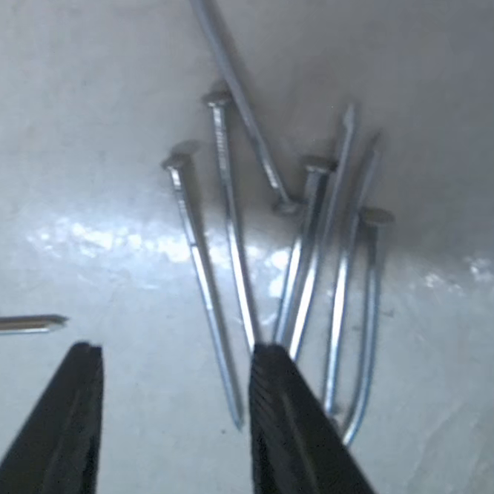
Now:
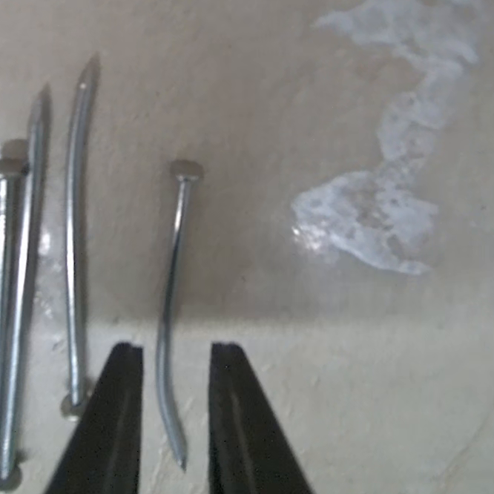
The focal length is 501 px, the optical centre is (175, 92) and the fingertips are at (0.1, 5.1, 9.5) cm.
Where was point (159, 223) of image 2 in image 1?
[445, 226]
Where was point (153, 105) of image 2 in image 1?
[452, 115]
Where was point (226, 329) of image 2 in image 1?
out of view
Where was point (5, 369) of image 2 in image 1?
[284, 341]
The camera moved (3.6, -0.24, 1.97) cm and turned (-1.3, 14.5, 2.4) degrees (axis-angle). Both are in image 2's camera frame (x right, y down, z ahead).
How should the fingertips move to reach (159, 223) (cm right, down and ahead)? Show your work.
Match in image 1: (445, 226)
Lens distortion: small
Without the rotation = (445, 226) rotated by (1.3, -14.5, -2.4) degrees = (302, 194)
Disparity in x = 302 - 159 = 143 px
Pixels from centre = 302 - 175 = 127 px
Depth = (focal length · move right - pixels from centre · move ahead) / disparity = (501 · 3.6 - 127 · 1.97) / 143 = (1803.6 - 250.19) / 143 = 1553.41 / 143 = 10.9 cm
Right of the camera ≈ -0.3 cm
Down from the camera ≈ 2.6 cm
Offset = (right, down, depth) - fingertips = (-0.3, 2.6, 10.9) - (0.1, 5.1, 9.5) = (-0.4, -2.5, 1.4) cm
Between the fingers? no
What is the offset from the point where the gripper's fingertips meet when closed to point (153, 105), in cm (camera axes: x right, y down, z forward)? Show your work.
Match in image 1: (452, 115)
Lens distortion: small
Without the rotation = (452, 115) rotated by (1.3, -14.5, -2.4) degrees = (304, 94)
Disparity in x = 304 - 153 = 151 px
Pixels from centre = 304 - 175 = 129 px
Depth = (focal length · move right - pixels from centre · move ahead) / disparity = (501 · 3.6 - 129 · 1.97) / 151 = (1803.6 - 254.13) / 151 = 1549.47 / 151 = 10.3 cm
Right of the camera = (x - centre x) · depth / focal length = (153 - 175) · 10.3 / 501 = -0.5 cm
Down from the camera = (y - centre y) · depth / focal length = (105 - 92) · 10.3 / 501 = 0.3 cm
Offset = (right, down, depth) - fingertips = (-0.5, 0.3, 10.3) - (0.1, 5.1, 9.5) = (-0.6, -4.8, 0.8) cm
Between the fingers? no
